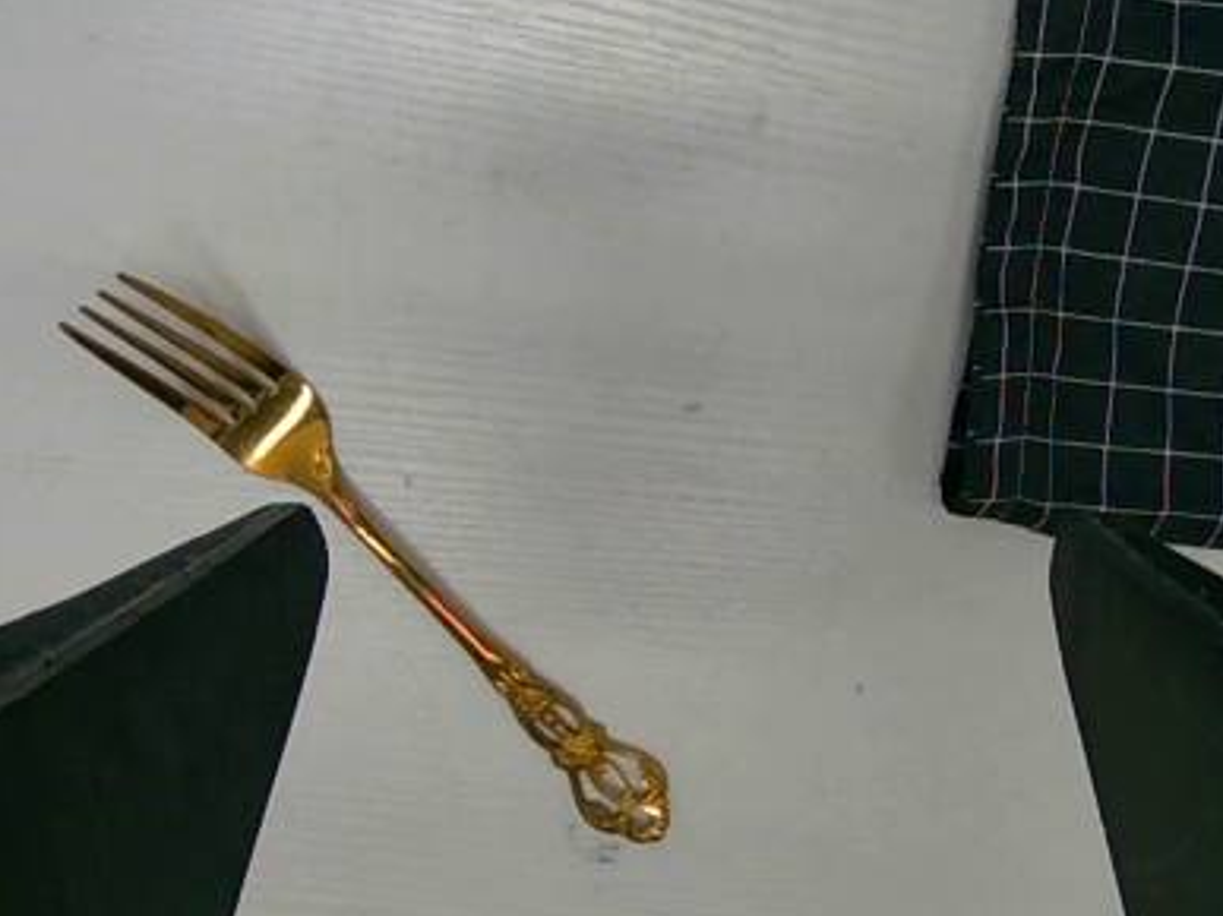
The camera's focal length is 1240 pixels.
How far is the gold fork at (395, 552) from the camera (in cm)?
32.4
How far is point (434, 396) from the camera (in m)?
0.312
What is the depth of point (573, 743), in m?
0.335
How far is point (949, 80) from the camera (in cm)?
30.6
